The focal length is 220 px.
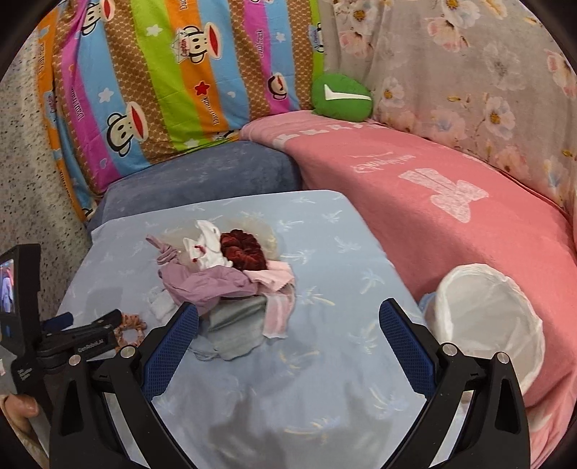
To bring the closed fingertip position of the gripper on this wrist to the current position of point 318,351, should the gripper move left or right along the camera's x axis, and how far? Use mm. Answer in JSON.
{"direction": "right", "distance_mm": 33}

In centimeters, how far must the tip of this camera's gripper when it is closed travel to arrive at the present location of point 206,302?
11.4

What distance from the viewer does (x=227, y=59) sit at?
2.262ft

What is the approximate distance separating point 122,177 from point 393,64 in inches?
53.87

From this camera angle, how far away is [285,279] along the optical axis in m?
0.288

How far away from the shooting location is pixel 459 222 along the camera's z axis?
1.168ft

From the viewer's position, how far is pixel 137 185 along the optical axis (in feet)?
2.159

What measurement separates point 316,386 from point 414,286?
0.362 meters

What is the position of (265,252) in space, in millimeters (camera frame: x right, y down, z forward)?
(-36, 15, 331)

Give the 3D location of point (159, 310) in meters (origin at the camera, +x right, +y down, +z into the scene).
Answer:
(-0.160, 0.083, 0.233)

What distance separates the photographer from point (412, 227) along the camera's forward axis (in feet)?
1.407

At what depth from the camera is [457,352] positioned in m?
0.060

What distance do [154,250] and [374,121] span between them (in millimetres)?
1248

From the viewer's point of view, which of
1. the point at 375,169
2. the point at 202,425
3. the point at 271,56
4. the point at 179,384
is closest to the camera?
the point at 202,425

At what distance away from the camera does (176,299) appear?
8.40 inches

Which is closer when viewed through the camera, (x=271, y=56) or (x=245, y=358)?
(x=245, y=358)

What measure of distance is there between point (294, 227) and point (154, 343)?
36.8 centimetres

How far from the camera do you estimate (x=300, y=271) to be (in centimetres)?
34.0

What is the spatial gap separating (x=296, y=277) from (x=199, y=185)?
0.486m

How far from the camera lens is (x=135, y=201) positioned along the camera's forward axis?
56.1 centimetres

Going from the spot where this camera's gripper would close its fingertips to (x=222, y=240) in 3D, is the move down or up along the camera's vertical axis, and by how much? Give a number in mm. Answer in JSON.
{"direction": "up", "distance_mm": 41}

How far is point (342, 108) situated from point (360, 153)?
0.617m

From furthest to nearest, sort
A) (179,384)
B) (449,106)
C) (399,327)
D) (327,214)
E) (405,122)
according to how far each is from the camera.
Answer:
(405,122), (449,106), (327,214), (179,384), (399,327)

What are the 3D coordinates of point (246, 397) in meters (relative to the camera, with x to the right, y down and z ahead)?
(-0.047, 0.169, 0.198)

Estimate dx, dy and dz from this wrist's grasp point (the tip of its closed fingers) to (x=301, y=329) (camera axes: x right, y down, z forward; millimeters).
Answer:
(13, 71, 136)

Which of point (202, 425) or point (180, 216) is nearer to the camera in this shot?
point (202, 425)

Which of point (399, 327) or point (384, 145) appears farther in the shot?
point (384, 145)
